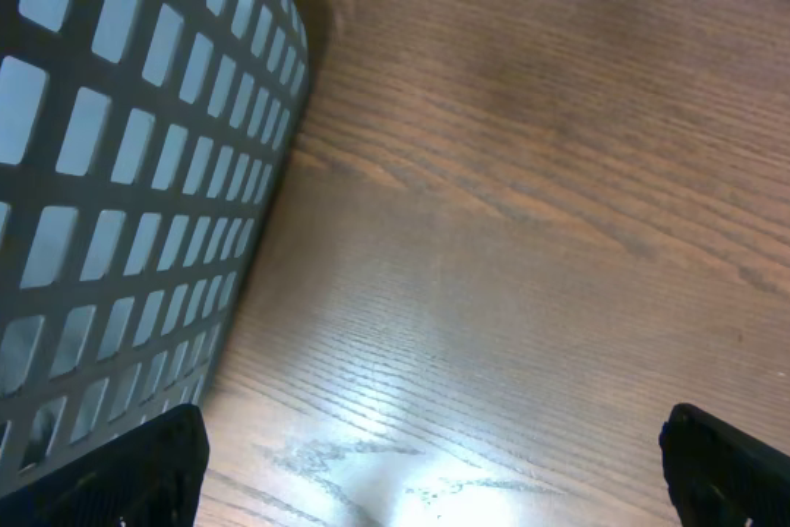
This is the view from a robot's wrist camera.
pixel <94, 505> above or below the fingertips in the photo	below
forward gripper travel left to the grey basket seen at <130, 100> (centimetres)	9.6
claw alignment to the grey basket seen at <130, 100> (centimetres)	left 10.0, then up 5.2
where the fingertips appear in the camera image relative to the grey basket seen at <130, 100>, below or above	below
